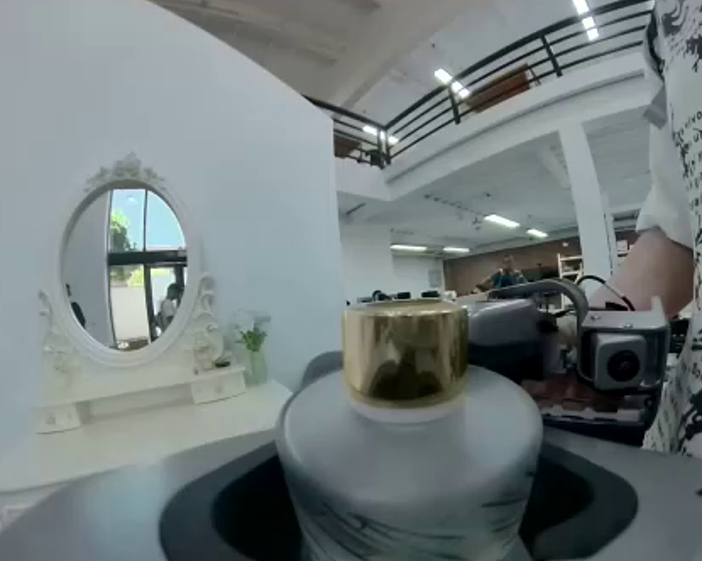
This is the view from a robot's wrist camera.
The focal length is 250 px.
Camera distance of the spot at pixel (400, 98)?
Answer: 339.5 cm
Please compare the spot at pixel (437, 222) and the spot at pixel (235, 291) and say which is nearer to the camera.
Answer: the spot at pixel (235, 291)
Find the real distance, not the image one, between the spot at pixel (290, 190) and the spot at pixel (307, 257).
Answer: 32.4 cm
